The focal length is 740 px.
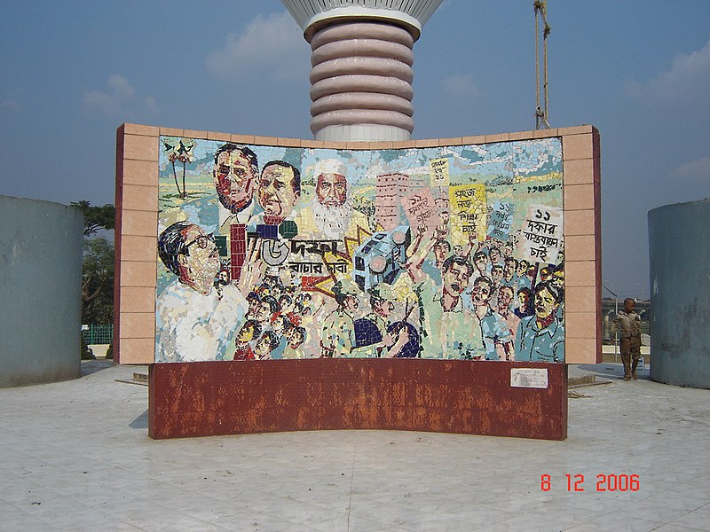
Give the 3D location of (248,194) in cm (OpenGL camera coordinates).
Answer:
(-170, 114, -1184)

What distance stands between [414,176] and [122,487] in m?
6.53

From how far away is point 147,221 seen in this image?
11227 millimetres

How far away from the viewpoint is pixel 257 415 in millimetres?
11656

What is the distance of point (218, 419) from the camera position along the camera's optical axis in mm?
11453

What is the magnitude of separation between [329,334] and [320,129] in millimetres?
5315

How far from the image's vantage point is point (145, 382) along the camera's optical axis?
18.1 m

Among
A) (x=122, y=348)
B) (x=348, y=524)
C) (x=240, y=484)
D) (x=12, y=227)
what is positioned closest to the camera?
(x=348, y=524)

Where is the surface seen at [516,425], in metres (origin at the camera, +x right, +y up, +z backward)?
(2.46, -2.43, -11.35)

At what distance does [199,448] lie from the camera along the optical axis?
1059 centimetres

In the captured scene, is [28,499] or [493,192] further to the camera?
[493,192]

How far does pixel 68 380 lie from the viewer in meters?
18.6

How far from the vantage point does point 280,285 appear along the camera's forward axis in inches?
469

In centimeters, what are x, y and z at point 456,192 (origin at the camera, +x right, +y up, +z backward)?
(163, 118, -1195)

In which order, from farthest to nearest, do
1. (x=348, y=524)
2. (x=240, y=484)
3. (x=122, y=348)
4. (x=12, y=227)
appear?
(x=12, y=227) > (x=122, y=348) > (x=240, y=484) > (x=348, y=524)

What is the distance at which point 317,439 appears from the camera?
1123 cm

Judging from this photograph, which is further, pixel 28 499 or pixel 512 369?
pixel 512 369

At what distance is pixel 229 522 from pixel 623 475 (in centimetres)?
480

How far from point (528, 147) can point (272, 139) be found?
407 centimetres

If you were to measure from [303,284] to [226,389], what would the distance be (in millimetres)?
2061

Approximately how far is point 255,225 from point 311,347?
215 centimetres

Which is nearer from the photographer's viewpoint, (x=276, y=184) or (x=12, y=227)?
(x=276, y=184)

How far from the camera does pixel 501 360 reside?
452 inches
